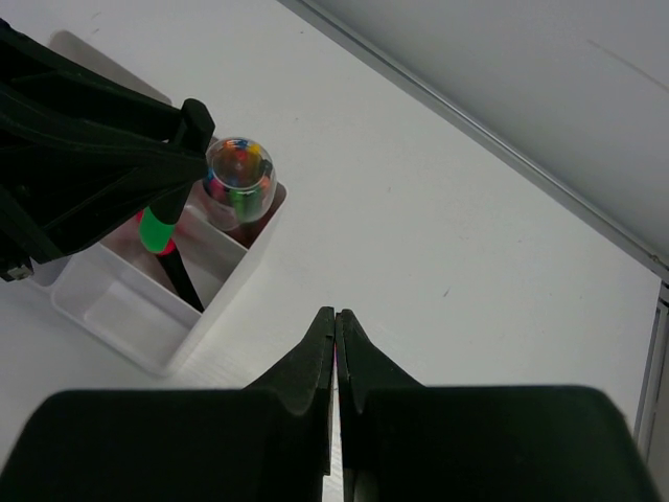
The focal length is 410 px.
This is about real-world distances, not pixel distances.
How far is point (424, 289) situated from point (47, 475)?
435 millimetres

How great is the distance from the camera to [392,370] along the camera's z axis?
8.8 cm

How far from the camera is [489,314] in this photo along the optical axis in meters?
0.46

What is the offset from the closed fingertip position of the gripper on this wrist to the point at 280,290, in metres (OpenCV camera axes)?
(-0.057, 0.012, 0.252)

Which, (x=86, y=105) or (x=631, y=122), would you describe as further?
(x=631, y=122)

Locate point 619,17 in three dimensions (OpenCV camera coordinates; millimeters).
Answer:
(288, -248, 423)

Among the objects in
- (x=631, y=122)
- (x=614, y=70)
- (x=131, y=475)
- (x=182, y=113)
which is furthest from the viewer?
(x=631, y=122)

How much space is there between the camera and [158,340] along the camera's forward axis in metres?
0.35

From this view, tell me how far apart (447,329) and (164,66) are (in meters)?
0.42

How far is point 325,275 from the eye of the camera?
1.378ft

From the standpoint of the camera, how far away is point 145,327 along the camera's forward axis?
0.35 metres

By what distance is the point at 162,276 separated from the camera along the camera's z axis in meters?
0.37

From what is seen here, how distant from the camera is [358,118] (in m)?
0.50

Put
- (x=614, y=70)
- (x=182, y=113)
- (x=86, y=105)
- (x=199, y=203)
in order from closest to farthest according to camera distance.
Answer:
(x=86, y=105)
(x=182, y=113)
(x=199, y=203)
(x=614, y=70)

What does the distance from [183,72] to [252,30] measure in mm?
108

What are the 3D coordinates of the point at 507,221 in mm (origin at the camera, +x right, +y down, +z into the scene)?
(209, -44, 518)

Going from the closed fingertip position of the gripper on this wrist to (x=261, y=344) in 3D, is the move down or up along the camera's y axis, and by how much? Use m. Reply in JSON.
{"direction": "down", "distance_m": 0.060}

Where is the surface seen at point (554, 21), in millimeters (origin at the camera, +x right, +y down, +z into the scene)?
(237, -262, 453)

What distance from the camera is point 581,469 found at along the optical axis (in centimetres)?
3.0

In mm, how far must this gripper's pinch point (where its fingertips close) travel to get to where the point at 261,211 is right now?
136

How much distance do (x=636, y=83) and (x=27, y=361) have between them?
2.166ft

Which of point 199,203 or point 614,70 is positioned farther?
point 614,70

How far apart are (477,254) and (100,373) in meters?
0.40

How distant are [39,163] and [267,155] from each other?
0.412 feet

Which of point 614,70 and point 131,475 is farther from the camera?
point 614,70

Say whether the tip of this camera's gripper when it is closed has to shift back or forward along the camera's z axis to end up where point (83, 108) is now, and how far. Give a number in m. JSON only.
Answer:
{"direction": "forward", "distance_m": 0.028}

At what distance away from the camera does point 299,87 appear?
0.49 metres
